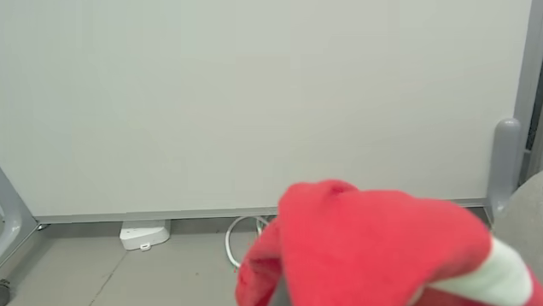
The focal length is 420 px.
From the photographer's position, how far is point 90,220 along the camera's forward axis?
922 mm

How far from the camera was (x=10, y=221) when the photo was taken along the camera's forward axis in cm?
91.6

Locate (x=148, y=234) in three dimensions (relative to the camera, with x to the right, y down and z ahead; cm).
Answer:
(-25.2, 17.0, 90.1)

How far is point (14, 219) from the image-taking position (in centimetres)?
91.5

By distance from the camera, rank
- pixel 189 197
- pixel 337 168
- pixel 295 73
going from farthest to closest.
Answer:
pixel 189 197
pixel 337 168
pixel 295 73

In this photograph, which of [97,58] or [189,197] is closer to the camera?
[97,58]

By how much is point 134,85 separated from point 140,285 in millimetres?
370

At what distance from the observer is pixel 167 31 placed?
25.97 inches

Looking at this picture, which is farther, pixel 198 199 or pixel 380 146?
pixel 198 199

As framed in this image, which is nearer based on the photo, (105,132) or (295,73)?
(295,73)

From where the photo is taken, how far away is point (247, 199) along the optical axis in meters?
0.812

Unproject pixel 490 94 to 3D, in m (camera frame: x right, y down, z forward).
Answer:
(0.334, -0.093, 0.606)

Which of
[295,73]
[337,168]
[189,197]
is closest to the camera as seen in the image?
[295,73]

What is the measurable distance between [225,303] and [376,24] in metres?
0.519

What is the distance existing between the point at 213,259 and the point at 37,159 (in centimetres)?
37.3

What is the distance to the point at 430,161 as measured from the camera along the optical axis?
0.689 meters

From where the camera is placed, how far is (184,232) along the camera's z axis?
924 mm

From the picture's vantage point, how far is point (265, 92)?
683 millimetres

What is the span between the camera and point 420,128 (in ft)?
2.170

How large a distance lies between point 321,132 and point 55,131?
0.469 meters

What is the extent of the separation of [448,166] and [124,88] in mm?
553

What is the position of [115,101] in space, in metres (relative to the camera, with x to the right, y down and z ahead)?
(-0.252, -0.083, 0.744)

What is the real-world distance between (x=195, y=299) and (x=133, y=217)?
233mm
